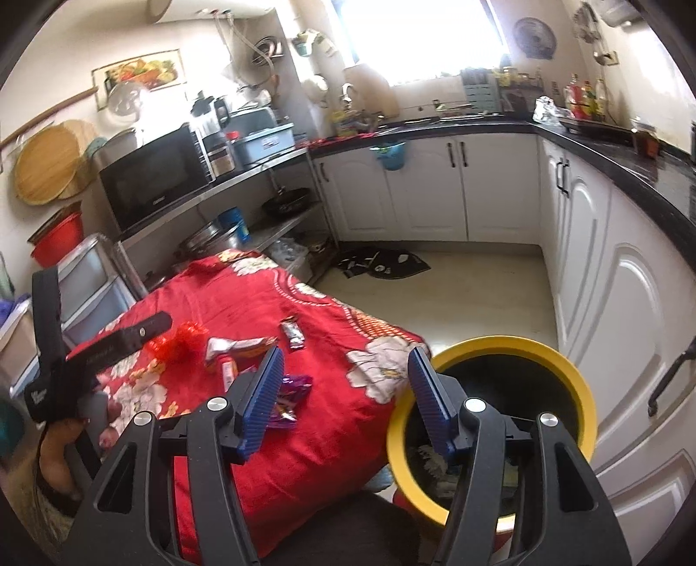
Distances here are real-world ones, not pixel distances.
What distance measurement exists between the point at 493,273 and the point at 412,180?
25.09 inches

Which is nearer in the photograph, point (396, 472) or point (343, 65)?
point (396, 472)

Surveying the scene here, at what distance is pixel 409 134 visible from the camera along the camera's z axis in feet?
3.751

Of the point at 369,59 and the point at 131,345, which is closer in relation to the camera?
the point at 131,345

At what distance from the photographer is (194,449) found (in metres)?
0.055

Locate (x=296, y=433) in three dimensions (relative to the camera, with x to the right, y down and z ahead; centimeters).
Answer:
(-5.2, 15.6, 24.9)

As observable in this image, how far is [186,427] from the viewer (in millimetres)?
64

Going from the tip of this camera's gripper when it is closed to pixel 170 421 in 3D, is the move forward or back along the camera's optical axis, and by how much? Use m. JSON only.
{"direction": "back", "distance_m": 0.061}

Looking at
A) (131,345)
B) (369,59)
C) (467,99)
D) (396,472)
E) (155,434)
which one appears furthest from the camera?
(369,59)

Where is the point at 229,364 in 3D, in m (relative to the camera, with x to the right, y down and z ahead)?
(-0.163, 0.109, 0.336)

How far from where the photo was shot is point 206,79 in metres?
1.109

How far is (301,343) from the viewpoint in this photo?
37.0cm

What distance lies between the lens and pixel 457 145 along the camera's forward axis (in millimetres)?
1067

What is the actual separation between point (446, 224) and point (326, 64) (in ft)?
4.922

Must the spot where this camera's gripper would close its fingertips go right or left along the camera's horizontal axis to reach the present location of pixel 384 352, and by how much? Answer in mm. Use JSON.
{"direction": "right", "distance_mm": 47}

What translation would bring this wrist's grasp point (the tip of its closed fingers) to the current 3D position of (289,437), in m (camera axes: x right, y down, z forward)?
(-0.062, 0.124, 0.117)

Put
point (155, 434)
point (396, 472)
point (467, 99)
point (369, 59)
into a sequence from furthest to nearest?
point (369, 59), point (467, 99), point (396, 472), point (155, 434)

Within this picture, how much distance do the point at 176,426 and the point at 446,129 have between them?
136.3 centimetres

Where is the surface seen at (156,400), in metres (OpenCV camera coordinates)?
(-0.311, 0.188, 0.326)

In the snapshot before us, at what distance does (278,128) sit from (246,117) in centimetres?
24.8

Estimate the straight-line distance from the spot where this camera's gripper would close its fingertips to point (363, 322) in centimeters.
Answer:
24.8

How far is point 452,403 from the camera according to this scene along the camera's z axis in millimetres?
79

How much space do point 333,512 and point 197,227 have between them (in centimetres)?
145.6

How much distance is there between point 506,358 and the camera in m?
0.327

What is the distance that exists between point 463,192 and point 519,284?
537 millimetres

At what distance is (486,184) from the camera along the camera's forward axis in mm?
1113
